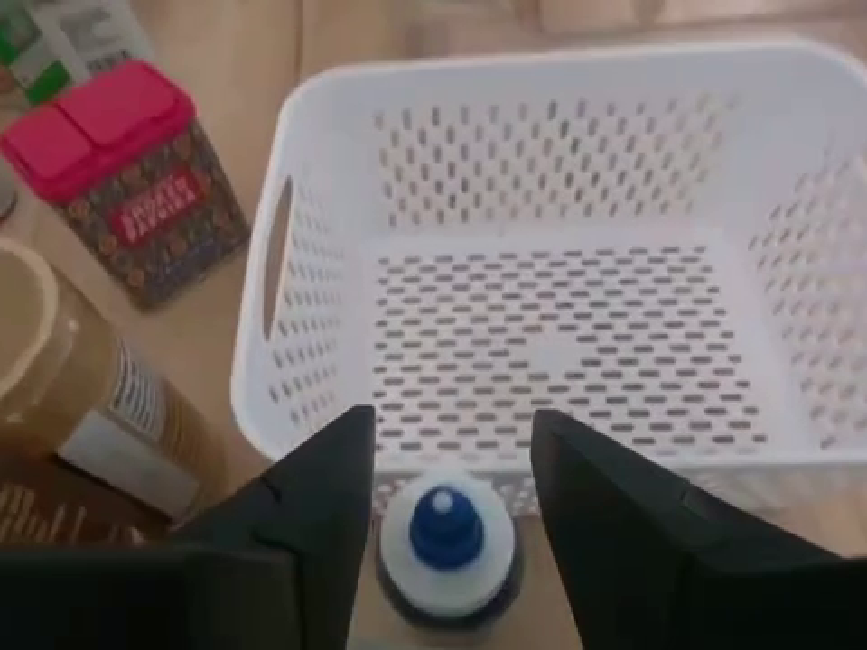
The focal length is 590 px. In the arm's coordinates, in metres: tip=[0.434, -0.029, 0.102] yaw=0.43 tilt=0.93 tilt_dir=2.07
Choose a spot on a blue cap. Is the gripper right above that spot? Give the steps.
Blue cap: pixel (450, 540)
Where the gripper would land: (468, 465)
Gap right in the image ≈ -0.003 m
Gap up in the image ≈ -0.017 m
Image right, in the arm's axes = (cos(yaw), sin(yaw)) = (cos(0.43), sin(0.43)) = (0.909, 0.417)
Image up, in the arm's axes = (-sin(yaw), cos(yaw)) = (-0.417, 0.909)
Move = gap right · image right + gap up · image up = -0.003 · (0.909, 0.417) + (-0.017) · (-0.417, 0.909) = (0.004, -0.017) m
Target = tip + move = (0.434, -0.029) + (0.004, -0.017) = (0.438, -0.046) m
Length of the move = √(0.004² + (-0.017)²) = 0.017 m
Lined up (within 0.02 m)? 0.017 < 0.02, so yes
